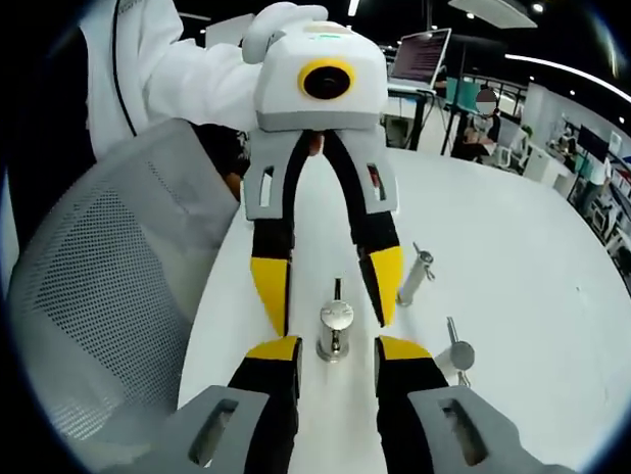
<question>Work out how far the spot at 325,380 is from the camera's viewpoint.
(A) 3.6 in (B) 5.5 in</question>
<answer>(B) 5.5 in</answer>
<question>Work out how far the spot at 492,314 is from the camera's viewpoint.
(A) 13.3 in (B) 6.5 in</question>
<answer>(B) 6.5 in</answer>
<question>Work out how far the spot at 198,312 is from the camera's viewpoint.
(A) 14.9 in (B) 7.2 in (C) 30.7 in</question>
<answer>(B) 7.2 in</answer>
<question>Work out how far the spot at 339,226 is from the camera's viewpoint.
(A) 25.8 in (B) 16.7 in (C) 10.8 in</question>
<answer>(C) 10.8 in</answer>
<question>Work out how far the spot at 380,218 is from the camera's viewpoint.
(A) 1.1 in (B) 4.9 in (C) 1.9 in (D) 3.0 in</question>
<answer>(B) 4.9 in</answer>
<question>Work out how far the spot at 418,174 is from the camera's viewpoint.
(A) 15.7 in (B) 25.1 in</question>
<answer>(A) 15.7 in</answer>
